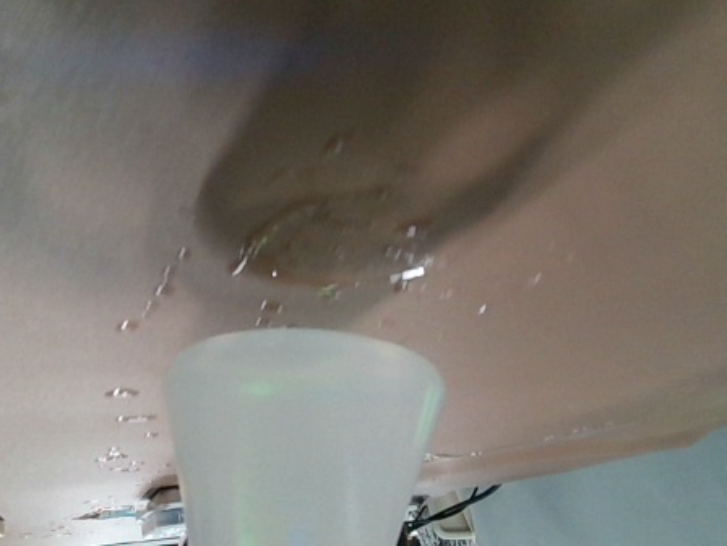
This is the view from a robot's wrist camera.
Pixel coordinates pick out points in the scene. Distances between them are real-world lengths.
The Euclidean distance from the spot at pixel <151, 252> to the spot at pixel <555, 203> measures 10.1cm.
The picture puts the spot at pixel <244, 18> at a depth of 9.4cm.
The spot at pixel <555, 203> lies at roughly 16.0cm from the camera.
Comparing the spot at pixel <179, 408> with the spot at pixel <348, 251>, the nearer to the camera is the spot at pixel <179, 408>.
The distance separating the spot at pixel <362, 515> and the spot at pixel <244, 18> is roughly 8.9cm.
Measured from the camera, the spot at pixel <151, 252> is 15.5cm away.
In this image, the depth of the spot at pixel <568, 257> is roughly 19.5cm.
